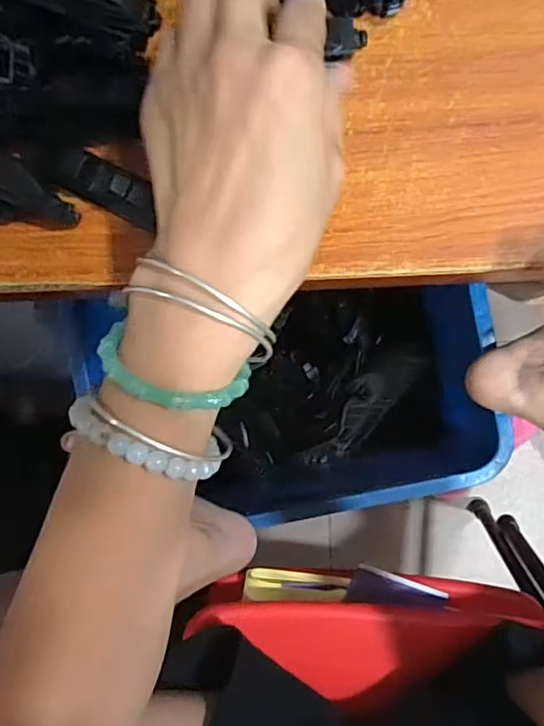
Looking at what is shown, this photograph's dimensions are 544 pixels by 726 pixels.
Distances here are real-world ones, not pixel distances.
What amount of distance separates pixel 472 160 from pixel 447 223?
2.9 cm

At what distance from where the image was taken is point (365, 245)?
25.1cm

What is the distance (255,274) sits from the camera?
0.19 metres

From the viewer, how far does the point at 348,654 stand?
438 millimetres

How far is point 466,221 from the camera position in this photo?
247 mm

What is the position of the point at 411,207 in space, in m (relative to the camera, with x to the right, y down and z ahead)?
(0.063, -0.068, 0.249)

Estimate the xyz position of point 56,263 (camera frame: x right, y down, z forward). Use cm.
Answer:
(-9.6, -4.4, 26.2)

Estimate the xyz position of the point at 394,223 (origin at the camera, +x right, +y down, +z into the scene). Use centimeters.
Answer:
(5.5, -6.2, 25.0)

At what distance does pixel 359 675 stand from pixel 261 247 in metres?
0.38

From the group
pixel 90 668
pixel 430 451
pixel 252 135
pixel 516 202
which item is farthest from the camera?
pixel 430 451

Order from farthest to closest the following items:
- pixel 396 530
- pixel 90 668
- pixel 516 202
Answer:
pixel 396 530
pixel 516 202
pixel 90 668

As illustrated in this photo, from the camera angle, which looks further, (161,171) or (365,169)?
(365,169)

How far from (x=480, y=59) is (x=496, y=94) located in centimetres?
1.7

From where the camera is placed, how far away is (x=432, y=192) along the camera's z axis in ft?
0.82

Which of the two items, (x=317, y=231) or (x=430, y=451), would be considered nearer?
(x=317, y=231)

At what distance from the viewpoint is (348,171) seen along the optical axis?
9.93 inches

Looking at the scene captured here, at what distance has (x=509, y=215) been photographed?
24.5 centimetres

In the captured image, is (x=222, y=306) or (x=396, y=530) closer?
(x=222, y=306)

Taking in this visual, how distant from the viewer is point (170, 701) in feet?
1.22

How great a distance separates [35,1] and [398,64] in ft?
0.50

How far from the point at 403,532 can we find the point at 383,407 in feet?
0.73

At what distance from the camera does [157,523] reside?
0.698ft

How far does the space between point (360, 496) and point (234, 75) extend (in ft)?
1.44
